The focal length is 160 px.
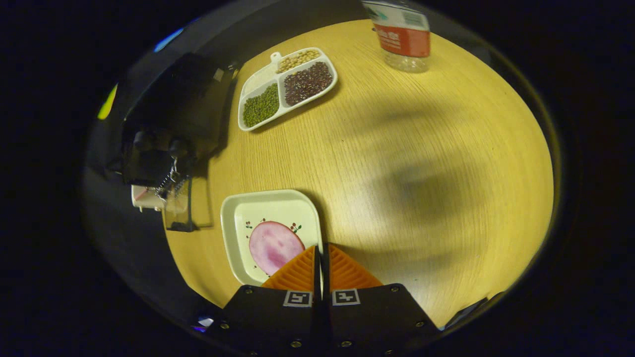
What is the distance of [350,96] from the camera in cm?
14.8

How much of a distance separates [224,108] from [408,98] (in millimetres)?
331

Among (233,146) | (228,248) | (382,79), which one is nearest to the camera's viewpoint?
(382,79)

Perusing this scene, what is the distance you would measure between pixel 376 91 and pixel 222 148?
25.8 centimetres

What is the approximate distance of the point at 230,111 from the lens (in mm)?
247

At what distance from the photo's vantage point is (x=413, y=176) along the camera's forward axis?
0.117 meters

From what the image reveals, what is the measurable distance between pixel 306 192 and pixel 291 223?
1.61 inches

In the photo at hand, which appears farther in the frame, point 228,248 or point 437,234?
point 228,248

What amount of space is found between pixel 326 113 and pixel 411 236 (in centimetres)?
16.0

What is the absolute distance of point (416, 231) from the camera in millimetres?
111

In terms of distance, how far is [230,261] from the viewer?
6.67 inches

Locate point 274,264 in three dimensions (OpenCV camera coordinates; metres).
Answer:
(-0.051, 0.106, 0.155)

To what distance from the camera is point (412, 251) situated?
0.109 metres

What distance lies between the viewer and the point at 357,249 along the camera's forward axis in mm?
130

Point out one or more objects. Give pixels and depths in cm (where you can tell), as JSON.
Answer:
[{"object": "table", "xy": [421, 163], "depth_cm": 11.5}, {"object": "pink round slice", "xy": [275, 246], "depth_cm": 15.8}, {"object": "bottle", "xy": [400, 35]}, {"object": "plate", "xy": [238, 208], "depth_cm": 19.3}]

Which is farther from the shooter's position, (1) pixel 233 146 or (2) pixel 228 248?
(1) pixel 233 146

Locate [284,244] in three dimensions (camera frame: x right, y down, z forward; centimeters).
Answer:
(-3.7, 7.5, 15.5)

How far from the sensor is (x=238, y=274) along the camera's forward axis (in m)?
0.164
